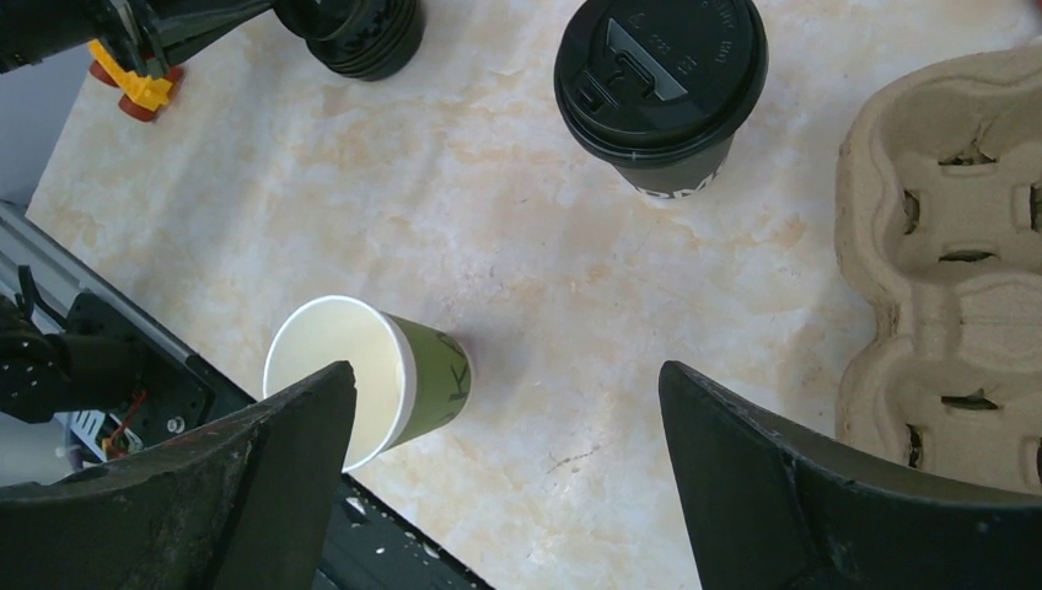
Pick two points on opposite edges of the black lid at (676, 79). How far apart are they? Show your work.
Actual size: about 8.5 cm
Opposite edges: (556, 79), (762, 79)
Size in pixels = 762 - 556 = 206 px
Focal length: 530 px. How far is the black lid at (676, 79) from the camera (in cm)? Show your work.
Distance = focal length * actual size / size in pixels = 530 * 8.5 / 206 = 21.9 cm
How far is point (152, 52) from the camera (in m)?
0.32
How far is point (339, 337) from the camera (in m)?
0.29
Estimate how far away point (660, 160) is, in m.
0.23
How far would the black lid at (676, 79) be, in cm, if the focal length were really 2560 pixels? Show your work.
Distance = focal length * actual size / size in pixels = 2560 * 8.5 / 206 = 105.6 cm
